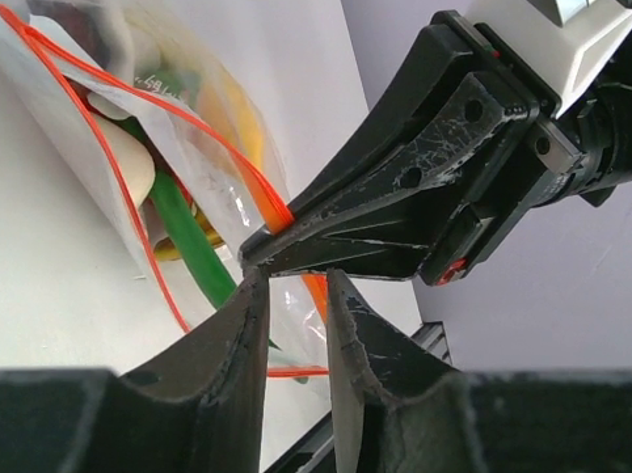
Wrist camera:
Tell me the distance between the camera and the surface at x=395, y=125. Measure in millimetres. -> Roughly 195 millimetres.
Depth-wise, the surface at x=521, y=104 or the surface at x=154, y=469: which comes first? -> the surface at x=154, y=469
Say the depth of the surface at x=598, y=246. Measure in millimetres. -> Roughly 661 millimetres from the viewpoint.
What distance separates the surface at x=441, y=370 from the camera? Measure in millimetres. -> I'd estimate 80 millimetres.
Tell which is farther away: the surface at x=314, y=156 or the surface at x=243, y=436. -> Probably the surface at x=314, y=156.
